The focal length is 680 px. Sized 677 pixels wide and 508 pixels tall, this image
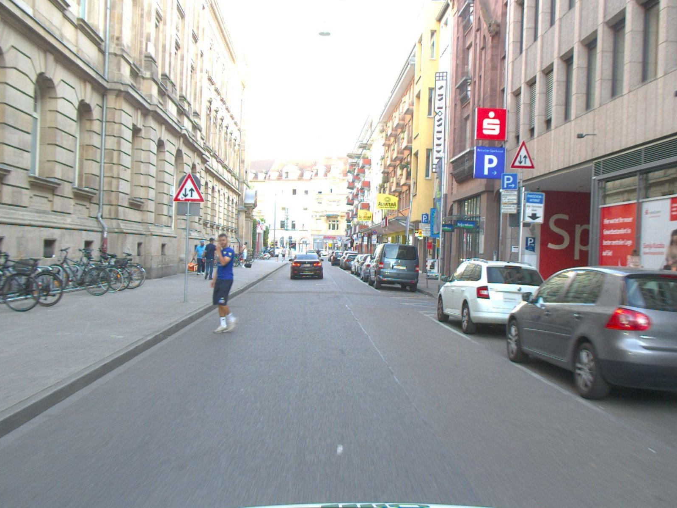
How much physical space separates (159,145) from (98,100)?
22.1ft

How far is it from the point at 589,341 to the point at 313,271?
96.6 ft

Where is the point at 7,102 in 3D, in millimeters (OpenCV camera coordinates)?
(-8003, -3488, 16514)

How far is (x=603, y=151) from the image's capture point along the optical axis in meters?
18.5

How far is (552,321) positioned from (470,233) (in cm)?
2463

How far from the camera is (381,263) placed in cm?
2992

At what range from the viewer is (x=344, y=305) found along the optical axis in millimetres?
19034

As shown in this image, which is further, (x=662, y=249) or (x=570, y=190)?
(x=570, y=190)

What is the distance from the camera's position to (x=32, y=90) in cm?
1791

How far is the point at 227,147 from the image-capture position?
5962cm

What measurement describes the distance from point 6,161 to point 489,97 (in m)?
20.1

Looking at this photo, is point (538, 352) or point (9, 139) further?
point (9, 139)

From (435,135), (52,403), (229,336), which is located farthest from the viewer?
(435,135)

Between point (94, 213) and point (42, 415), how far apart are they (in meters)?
18.4

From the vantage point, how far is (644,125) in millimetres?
16234

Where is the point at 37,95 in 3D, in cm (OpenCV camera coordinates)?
(-862, -434, 1957)

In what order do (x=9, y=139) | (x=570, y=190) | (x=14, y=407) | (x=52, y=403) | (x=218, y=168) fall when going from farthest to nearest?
(x=218, y=168) → (x=570, y=190) → (x=9, y=139) → (x=52, y=403) → (x=14, y=407)

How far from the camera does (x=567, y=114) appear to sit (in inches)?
867

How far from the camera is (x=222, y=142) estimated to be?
56.9 metres

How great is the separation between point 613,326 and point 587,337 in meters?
0.71

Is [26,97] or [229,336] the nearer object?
[229,336]

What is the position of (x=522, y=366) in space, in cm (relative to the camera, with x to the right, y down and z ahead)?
(259, 151, 962)

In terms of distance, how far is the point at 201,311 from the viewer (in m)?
15.7
